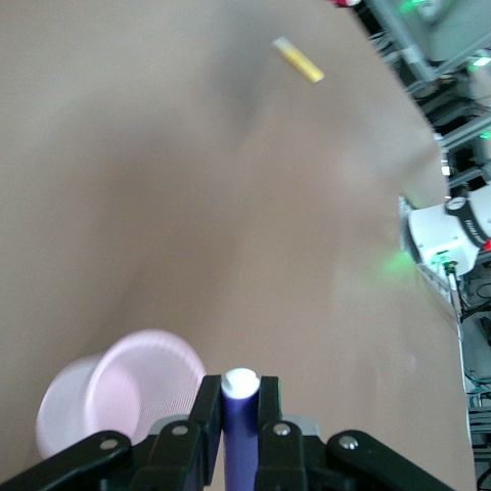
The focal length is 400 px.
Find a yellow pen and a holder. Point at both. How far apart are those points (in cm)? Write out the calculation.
Yellow pen: at (297, 58), depth ~ 86.0 cm
Holder: at (123, 404), depth ~ 33.3 cm
Gap in the image plane ~ 58.0 cm
Depth gap = 86.0 - 33.3 = 52.7 cm
Total distance = sqrt(gap in the image plane**2 + depth gap**2) = sqrt(58.0**2 + 52.7**2) = 78.4 cm
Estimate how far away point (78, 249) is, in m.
0.373
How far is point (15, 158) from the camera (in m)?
0.362
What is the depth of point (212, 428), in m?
0.134
